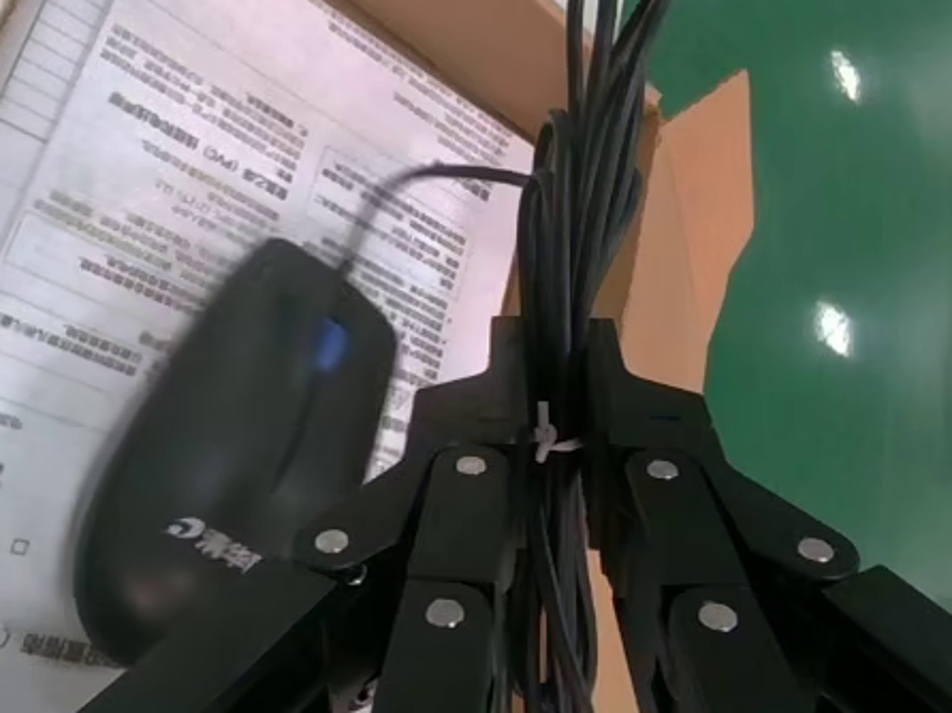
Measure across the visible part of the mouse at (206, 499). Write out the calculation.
Actual size ≈ 10.9 cm
Opposite edges: (98, 649), (358, 291)
Size in the image = √((358 - 98)² + (649 - 291)²) = 442 px
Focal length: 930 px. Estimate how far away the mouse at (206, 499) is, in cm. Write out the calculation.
Distance = focal length · actual size / size in the image = 930 · 10.9 / 442 = 22.9 cm
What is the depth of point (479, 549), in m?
0.10
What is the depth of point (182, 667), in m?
0.09
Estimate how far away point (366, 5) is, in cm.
27.3
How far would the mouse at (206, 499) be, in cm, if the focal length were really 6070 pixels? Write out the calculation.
Distance = focal length · actual size / size in the image = 6070 · 10.9 / 442 = 149.7 cm
